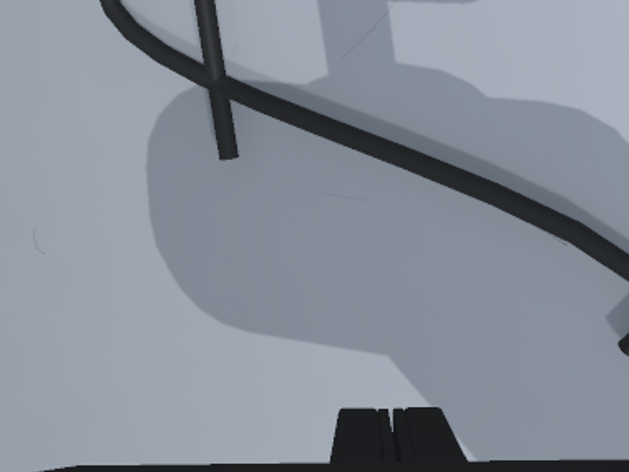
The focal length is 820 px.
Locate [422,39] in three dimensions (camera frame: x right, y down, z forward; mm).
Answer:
(28, -51, 212)

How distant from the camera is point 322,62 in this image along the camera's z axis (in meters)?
0.225

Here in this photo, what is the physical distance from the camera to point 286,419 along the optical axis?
266 millimetres

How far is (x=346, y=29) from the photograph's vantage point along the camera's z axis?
220 millimetres

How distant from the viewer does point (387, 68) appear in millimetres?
218

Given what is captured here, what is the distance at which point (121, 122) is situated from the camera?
10.27 inches

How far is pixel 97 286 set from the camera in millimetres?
285

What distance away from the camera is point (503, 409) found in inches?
9.08

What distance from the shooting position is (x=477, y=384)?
232 millimetres

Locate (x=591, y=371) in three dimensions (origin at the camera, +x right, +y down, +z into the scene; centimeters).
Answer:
(7.4, 3.6, 21.6)

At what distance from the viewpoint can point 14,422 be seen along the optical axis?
32.4 centimetres
